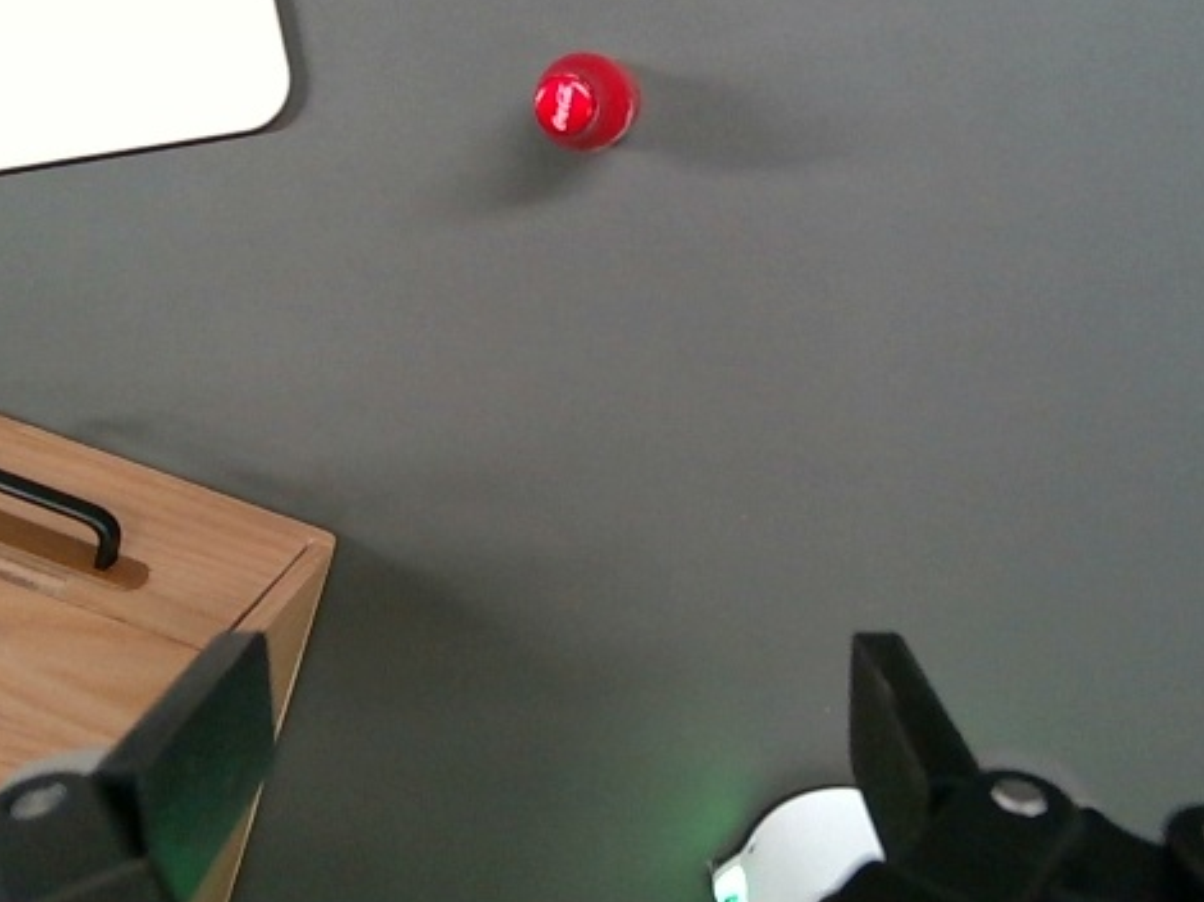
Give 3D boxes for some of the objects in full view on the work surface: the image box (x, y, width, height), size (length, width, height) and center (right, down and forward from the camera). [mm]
1. red bottle: [533, 51, 107, 100]; [44, 44, 163]; [-3, -191, 522] mm

